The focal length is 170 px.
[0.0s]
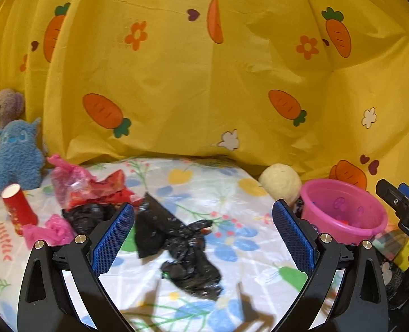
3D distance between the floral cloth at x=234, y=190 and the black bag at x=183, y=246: 8 in
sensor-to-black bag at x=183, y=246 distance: 9 in
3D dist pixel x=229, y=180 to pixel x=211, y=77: 10 in
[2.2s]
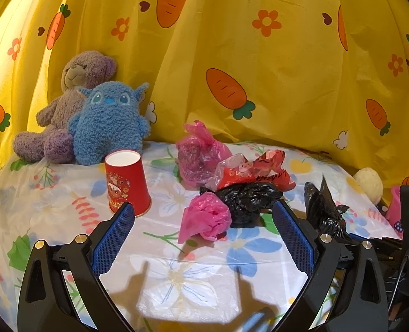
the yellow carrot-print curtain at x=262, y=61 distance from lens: 14 in
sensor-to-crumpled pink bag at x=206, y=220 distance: 7 in
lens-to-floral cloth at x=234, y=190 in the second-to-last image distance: 16 in
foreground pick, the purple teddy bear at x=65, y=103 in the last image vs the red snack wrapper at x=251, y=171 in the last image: The red snack wrapper
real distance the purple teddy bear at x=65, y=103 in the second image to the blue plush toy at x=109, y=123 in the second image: 9 in
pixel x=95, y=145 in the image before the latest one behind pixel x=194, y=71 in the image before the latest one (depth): 3 in
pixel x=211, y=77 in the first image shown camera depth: 13 in
